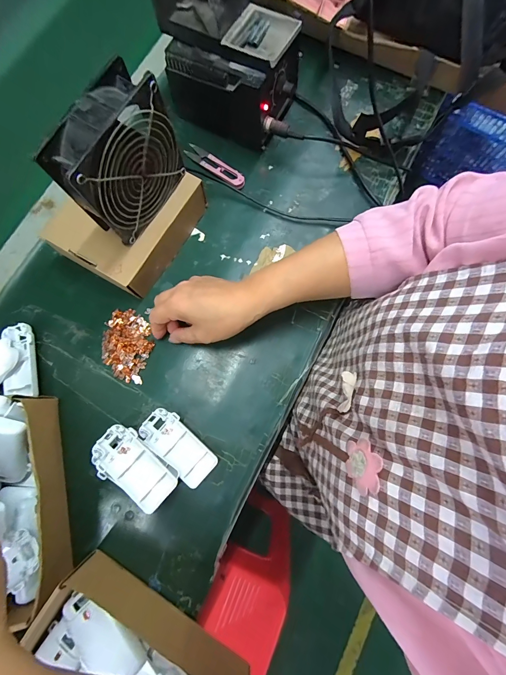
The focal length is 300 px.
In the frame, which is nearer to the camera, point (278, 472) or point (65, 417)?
point (65, 417)

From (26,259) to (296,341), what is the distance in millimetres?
371

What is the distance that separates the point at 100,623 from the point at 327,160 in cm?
61.5

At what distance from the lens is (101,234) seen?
35.0cm

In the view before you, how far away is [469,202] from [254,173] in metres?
0.279

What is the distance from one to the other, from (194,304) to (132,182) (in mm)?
137

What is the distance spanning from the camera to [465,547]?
16.5 cm

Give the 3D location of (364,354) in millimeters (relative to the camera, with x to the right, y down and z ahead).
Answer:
(103, 16, 275)

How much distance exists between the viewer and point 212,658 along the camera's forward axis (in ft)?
0.944

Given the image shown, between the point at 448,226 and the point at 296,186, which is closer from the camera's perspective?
the point at 448,226

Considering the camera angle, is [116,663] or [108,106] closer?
[108,106]

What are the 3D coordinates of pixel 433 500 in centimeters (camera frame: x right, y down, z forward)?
(11.3, 10.2, 18.7)

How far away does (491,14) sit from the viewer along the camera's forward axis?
0.404 meters

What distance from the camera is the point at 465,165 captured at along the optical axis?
1125mm

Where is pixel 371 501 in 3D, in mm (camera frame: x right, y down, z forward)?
(86, 119, 217)

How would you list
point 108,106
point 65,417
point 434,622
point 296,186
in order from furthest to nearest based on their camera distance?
point 296,186 → point 65,417 → point 108,106 → point 434,622

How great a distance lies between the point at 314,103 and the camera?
44.8 centimetres

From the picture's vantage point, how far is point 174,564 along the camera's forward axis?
339 millimetres

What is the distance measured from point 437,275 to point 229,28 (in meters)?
0.373

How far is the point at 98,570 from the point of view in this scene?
30.8 cm

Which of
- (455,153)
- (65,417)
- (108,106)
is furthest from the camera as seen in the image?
(455,153)

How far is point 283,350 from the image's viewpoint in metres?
0.387

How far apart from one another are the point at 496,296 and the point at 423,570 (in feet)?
0.569
